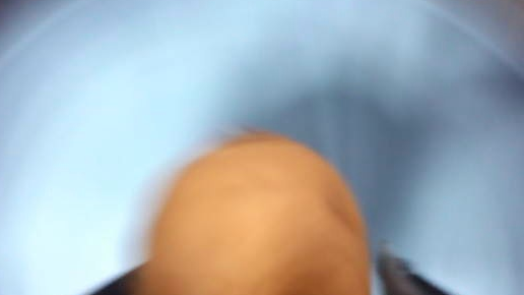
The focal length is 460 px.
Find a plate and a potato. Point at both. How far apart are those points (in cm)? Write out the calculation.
Plate: at (61, 89), depth ≈ 12.8 cm
Potato: at (254, 221), depth ≈ 9.4 cm
Difference in the image plane ≈ 6.4 cm
Depth difference = 12.8 - 9.4 = 3.4 cm
Total distance = sqrt(difference in the image plane^2 + depth difference^2) = sqrt(6.4^2 + 3.4^2) = 7.2 cm
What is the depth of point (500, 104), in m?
0.121
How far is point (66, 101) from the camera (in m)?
0.130
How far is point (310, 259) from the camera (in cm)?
9.3
